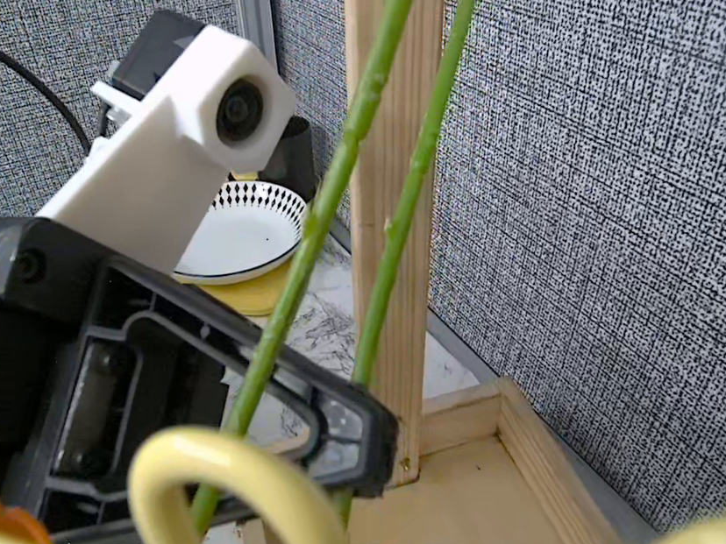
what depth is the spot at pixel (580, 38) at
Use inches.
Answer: 15.9 inches
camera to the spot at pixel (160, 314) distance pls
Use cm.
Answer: 13.9 centimeters
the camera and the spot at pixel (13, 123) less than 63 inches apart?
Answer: yes
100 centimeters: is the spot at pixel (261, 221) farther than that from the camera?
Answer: no
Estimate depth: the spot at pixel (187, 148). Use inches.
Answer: 6.6 inches
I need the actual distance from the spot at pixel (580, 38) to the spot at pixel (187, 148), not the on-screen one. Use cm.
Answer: 33.2 centimeters
